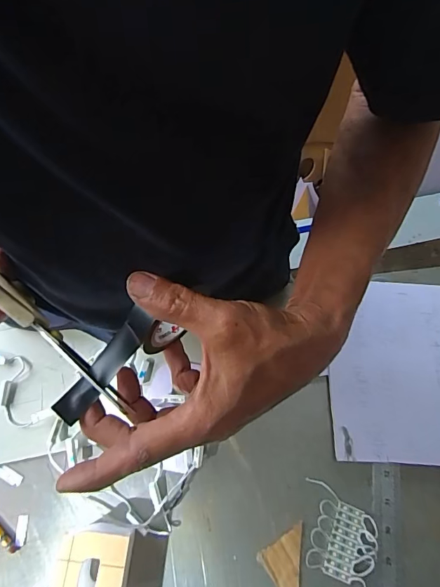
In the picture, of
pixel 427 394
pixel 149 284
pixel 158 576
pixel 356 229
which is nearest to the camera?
pixel 149 284

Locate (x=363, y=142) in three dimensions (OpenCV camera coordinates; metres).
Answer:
(0.111, -0.118, 0.307)

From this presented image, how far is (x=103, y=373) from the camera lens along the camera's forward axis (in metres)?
0.258

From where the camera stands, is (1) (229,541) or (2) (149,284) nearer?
(2) (149,284)

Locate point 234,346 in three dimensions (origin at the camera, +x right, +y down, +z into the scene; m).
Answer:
(0.008, 0.029, 0.230)

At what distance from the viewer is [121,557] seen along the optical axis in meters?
0.364

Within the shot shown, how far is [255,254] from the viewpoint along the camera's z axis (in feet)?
1.190

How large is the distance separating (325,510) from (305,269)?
26.8 cm

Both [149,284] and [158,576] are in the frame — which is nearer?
[149,284]

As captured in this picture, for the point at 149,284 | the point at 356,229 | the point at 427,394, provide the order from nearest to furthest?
1. the point at 149,284
2. the point at 356,229
3. the point at 427,394

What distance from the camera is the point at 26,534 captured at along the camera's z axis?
0.401m

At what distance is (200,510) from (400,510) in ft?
0.661

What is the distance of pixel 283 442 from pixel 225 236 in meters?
0.244

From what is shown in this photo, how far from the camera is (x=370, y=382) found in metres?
0.457

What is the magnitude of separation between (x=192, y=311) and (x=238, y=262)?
0.129m

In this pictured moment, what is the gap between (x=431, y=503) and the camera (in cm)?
42.8

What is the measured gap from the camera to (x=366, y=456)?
0.432 meters

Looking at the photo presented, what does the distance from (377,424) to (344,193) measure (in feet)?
0.877

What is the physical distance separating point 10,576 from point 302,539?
0.906 feet

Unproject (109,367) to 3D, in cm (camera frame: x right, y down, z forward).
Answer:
(-7.0, 4.6, 25.8)

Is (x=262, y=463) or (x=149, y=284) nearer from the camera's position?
(x=149, y=284)

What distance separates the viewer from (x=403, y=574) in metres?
0.408

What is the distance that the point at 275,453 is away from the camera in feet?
1.432
